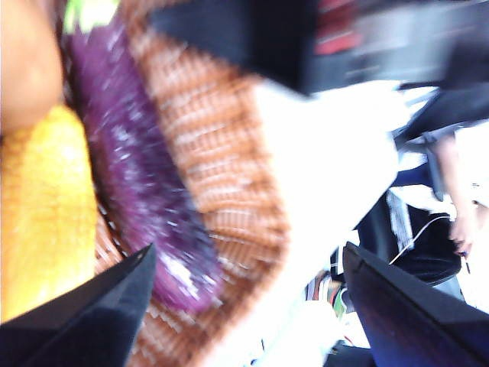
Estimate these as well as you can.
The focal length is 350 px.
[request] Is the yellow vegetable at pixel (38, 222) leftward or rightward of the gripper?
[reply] left
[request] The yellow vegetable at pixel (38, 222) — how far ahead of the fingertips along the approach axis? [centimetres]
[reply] 4
